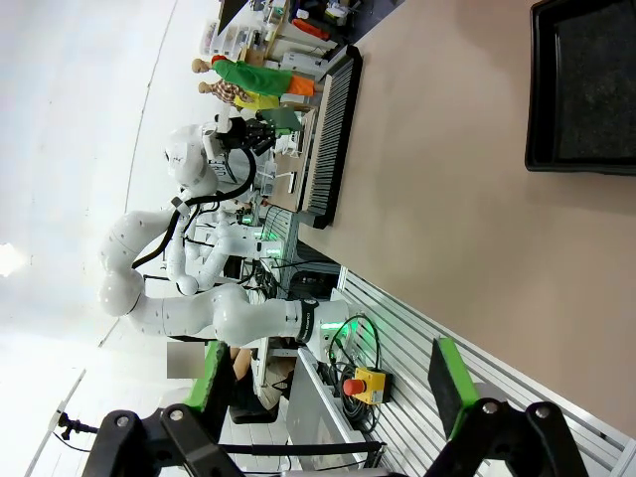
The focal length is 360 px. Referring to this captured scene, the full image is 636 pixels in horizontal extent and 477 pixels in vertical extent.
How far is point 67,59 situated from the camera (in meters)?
3.84

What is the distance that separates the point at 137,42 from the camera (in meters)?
4.19

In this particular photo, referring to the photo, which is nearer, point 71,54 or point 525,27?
point 525,27

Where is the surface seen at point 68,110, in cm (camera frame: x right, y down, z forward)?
(-371.7, -201.1, 407.1)

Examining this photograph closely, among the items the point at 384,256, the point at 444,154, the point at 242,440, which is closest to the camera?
the point at 444,154

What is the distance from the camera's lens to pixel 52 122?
4015 millimetres

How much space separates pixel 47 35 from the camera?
3.59 m

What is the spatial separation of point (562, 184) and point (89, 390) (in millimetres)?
4368

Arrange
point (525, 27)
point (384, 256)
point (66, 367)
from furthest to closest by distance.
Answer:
1. point (66, 367)
2. point (384, 256)
3. point (525, 27)

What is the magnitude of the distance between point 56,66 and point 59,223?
243.3cm

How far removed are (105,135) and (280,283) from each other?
411.5 centimetres

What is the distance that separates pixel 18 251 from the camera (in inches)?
164.62

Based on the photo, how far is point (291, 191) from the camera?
2101 mm

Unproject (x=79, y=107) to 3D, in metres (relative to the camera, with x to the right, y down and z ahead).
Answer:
(-3.544, -2.049, 4.131)

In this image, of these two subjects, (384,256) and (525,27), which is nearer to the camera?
(525,27)

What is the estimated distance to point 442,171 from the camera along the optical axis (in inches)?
18.63

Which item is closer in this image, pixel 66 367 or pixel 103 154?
pixel 66 367

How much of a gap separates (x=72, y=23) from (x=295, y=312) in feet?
19.12

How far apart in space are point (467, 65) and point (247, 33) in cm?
498.0

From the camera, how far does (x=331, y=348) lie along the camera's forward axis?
3.288 feet

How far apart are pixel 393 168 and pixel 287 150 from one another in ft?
5.99

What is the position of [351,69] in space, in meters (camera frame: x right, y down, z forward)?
(0.082, -0.456, 0.836)

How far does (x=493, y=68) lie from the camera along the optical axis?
1.235 feet
